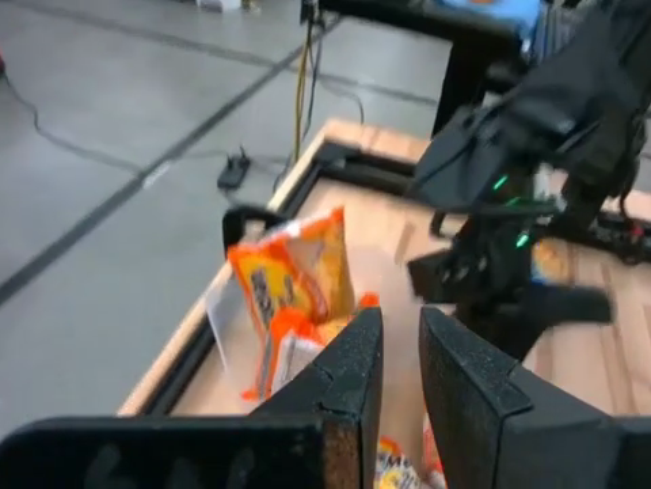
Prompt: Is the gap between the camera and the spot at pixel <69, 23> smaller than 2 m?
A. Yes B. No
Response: B. No

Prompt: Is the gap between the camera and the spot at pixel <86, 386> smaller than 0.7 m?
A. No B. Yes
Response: A. No

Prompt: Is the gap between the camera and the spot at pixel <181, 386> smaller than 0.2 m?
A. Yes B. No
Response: B. No

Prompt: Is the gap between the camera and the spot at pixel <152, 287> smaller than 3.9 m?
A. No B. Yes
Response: B. Yes

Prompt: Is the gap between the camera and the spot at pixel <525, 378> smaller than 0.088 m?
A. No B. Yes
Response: B. Yes

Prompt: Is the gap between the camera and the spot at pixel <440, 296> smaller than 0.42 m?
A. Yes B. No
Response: A. Yes

